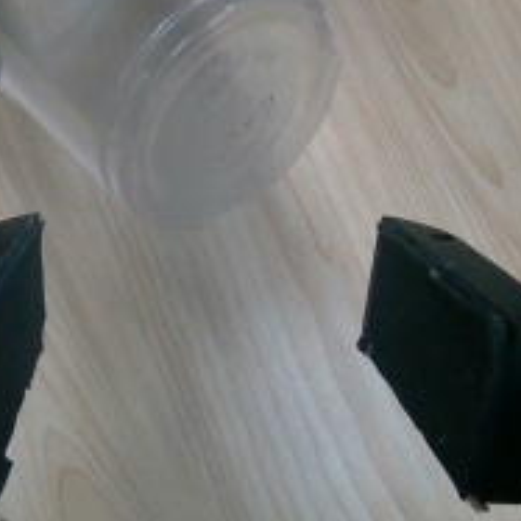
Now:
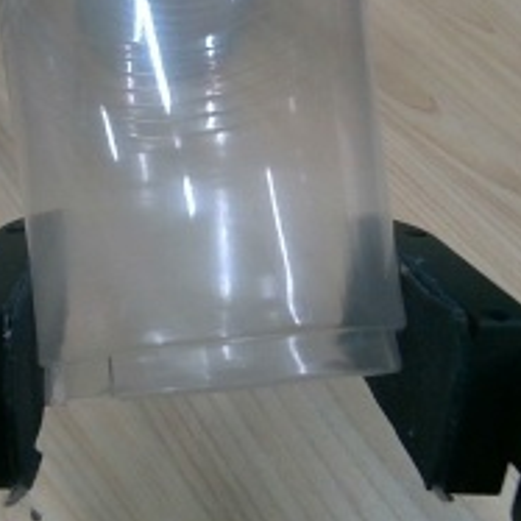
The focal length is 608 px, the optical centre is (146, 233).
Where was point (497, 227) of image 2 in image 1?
[462, 208]
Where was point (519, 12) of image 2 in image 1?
out of view
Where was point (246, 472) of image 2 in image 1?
[202, 367]
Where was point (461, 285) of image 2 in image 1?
on the gripper
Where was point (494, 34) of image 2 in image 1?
out of view
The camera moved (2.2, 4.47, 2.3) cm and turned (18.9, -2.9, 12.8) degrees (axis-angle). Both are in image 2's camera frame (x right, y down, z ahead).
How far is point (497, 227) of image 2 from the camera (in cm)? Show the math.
In image 1: (462, 208)
Lens distortion: small
Corrected for the turn = (462, 208) rotated by (-18.9, 2.9, -12.8) degrees = (519, 335)
Disparity in y = 335 - 227 = 108 px
Pixels from centre = 335 - 233 = 102 px
Depth = (focal length × move down - pixels from centre × move ahead) / disparity = (608 × 4.47 - 102 × 2.3) / 108 = (2717.76 - 234.6) / 108 = 2483.16 / 108 = 23.0 cm
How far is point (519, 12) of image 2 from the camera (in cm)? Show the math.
In image 1: out of view, so can't triangulate
Depth by eye ≈ 29.3 cm
